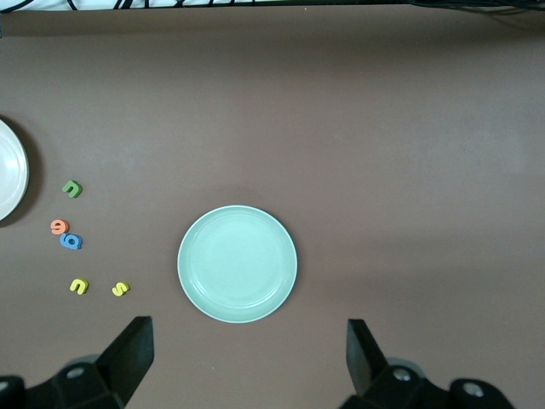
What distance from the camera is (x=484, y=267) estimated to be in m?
0.575

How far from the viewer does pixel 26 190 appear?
1.847 feet

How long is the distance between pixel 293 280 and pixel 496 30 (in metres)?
0.543

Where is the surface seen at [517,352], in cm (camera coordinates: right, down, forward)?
(43.3, 26.1, 58.3)

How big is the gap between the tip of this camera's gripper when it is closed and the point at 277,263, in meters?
0.403

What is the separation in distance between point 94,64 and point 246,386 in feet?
2.027

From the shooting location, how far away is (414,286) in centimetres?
57.6

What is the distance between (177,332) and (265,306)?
0.166 metres

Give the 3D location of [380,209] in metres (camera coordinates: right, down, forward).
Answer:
(0.182, 0.006, 0.568)

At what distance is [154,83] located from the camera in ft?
1.816

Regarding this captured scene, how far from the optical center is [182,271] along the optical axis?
1.802ft

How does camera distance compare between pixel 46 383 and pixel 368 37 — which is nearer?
pixel 46 383

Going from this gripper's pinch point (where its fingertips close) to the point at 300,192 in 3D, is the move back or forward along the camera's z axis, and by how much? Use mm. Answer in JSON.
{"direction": "forward", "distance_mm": 402}

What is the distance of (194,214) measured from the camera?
0.567 metres

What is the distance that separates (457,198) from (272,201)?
320 mm

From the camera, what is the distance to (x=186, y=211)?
0.567m

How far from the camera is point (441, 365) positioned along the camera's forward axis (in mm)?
583

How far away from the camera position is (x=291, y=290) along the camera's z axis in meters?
0.575

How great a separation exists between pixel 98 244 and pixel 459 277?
635 millimetres

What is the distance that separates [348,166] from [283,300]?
251 millimetres

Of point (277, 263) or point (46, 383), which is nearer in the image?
point (46, 383)

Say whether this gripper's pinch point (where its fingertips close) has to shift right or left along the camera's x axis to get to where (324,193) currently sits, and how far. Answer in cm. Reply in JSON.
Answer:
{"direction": "right", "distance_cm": 9.7}

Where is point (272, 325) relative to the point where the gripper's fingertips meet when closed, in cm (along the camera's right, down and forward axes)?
(0.8, 15.2, 41.6)

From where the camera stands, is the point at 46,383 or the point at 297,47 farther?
the point at 297,47

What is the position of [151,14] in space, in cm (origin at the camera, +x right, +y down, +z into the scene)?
(-20.7, -32.0, 54.7)
